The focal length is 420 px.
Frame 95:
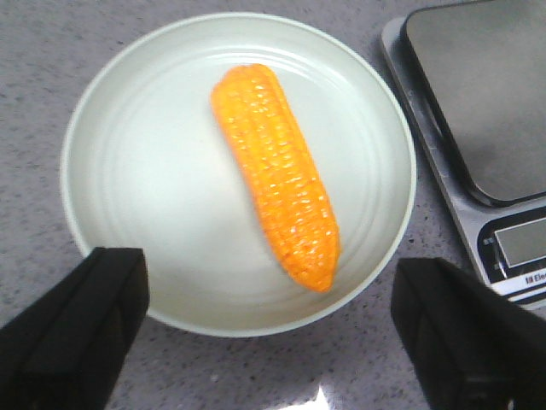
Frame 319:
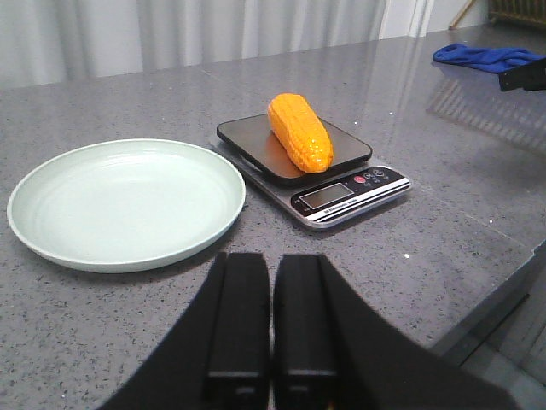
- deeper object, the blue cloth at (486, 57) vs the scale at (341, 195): blue cloth
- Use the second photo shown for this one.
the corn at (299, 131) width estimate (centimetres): 4.7
